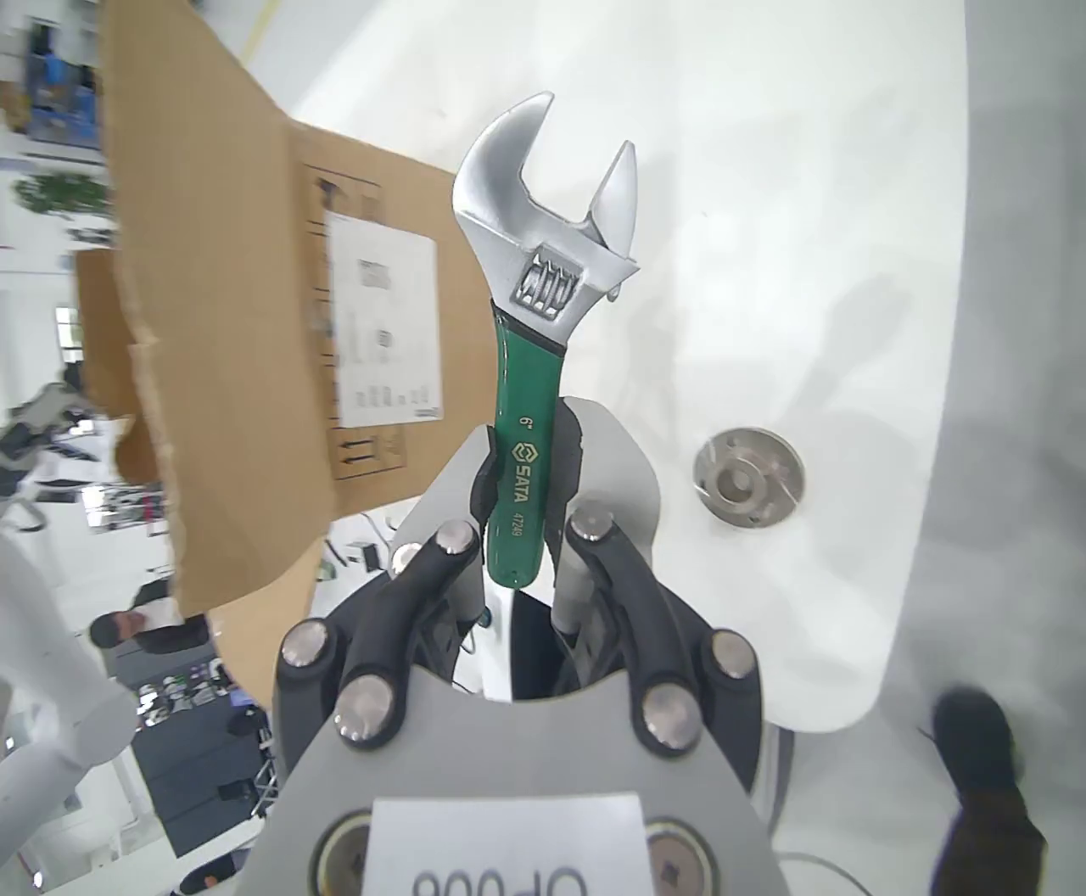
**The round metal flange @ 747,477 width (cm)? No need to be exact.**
6 centimeters

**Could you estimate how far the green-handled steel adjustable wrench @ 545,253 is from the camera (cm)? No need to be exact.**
10 centimeters

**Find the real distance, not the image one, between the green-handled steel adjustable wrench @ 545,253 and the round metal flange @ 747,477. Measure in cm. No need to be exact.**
16 centimeters

